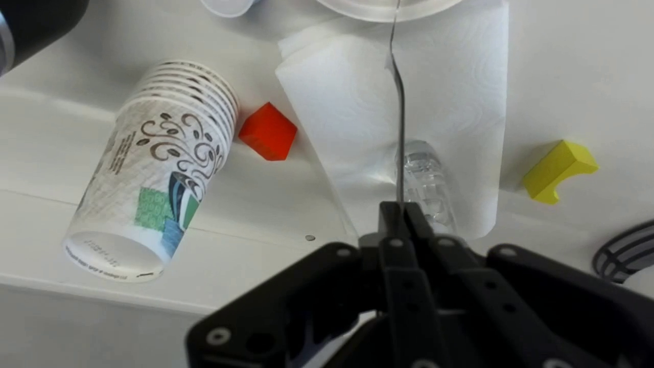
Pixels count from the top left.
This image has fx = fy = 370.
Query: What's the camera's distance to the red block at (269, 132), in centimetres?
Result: 34.3 cm
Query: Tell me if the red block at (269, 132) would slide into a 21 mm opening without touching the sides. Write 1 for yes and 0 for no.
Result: 0
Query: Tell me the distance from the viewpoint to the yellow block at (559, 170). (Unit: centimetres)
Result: 36.7 cm
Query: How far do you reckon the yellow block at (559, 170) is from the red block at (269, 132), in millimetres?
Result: 283 mm
